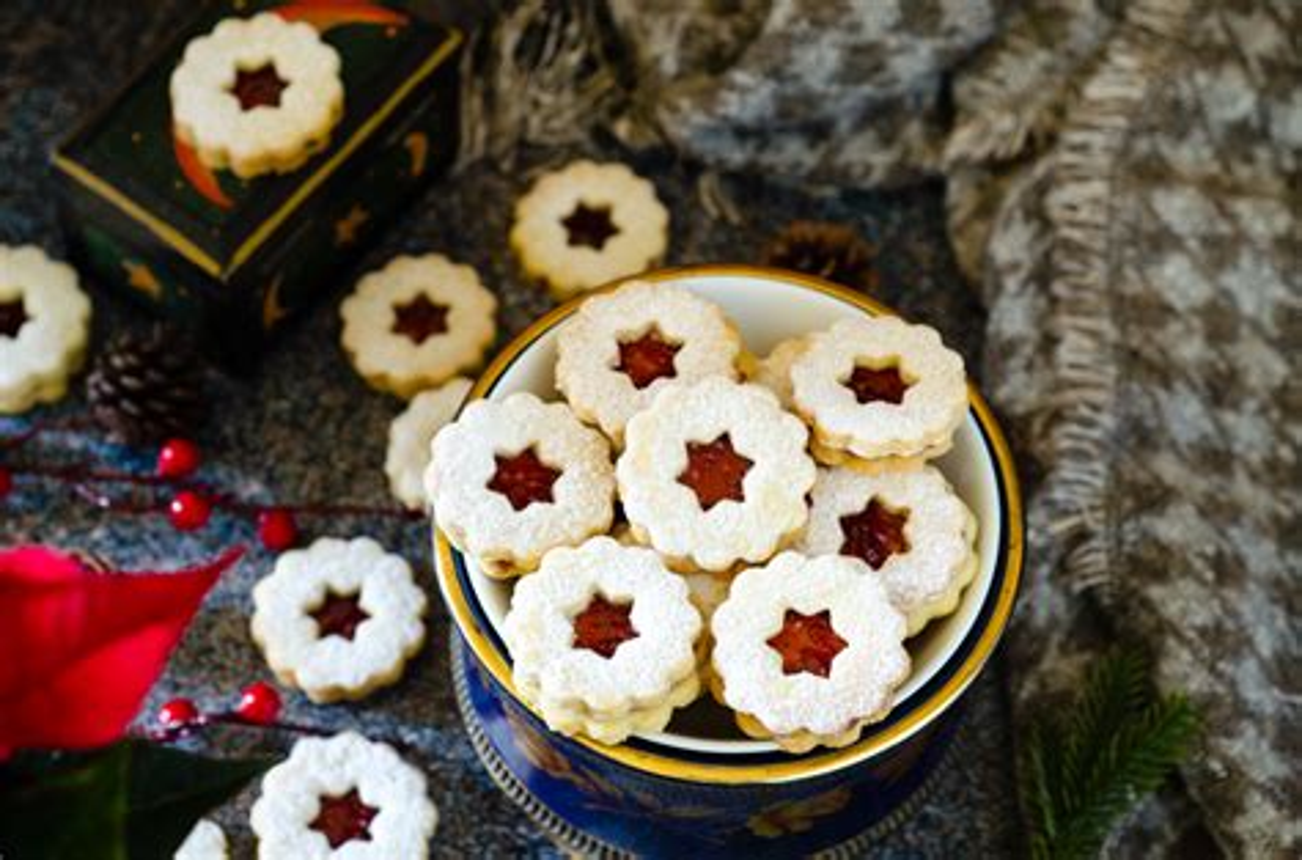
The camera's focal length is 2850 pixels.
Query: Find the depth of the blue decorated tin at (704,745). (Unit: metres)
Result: 0.740
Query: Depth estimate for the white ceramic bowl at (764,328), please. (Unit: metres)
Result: 0.824
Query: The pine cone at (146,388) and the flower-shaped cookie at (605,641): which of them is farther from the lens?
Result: pine cone
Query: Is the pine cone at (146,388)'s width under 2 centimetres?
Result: Nope
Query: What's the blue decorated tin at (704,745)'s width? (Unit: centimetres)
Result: 16.3
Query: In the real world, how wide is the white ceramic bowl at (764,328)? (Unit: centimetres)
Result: 15.4
